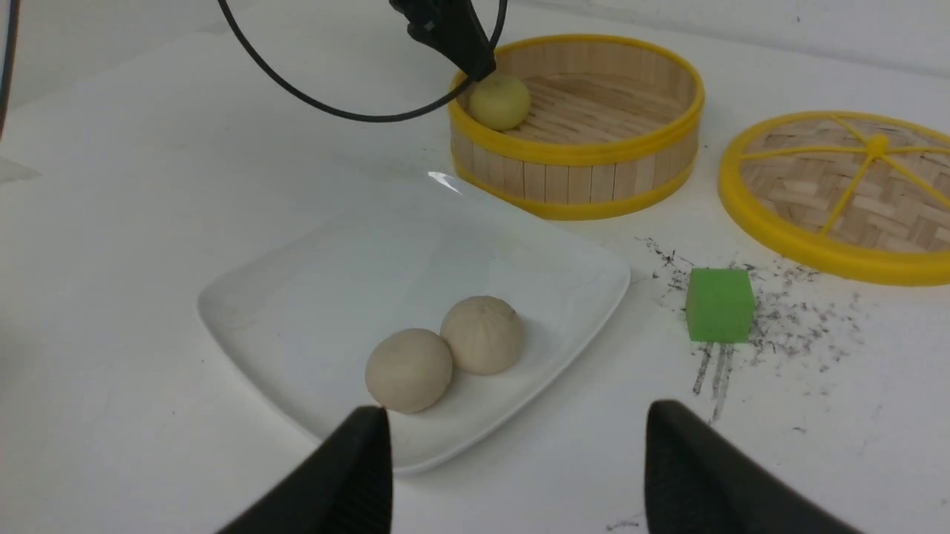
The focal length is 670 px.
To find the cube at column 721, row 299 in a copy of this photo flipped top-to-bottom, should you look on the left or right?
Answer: right
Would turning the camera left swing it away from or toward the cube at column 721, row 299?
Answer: away from
